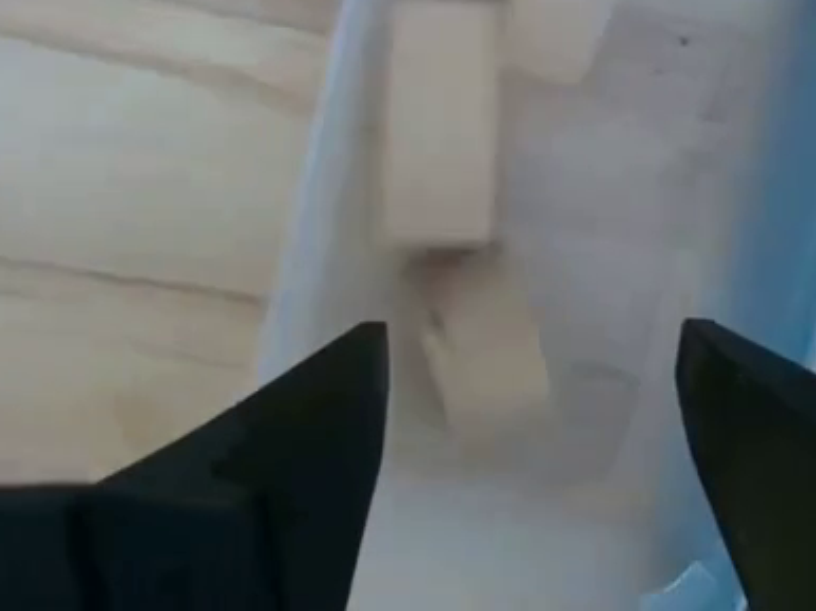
Estimate the sideways and vertical offset of the pale wooden block at pixel (440, 165) from the gripper's line of sight. Give it in millimetres.
Left by 18 mm, up by 12 mm
distance camera the pale wooden block at pixel (440, 165)
Give it in millimetres.
169 mm
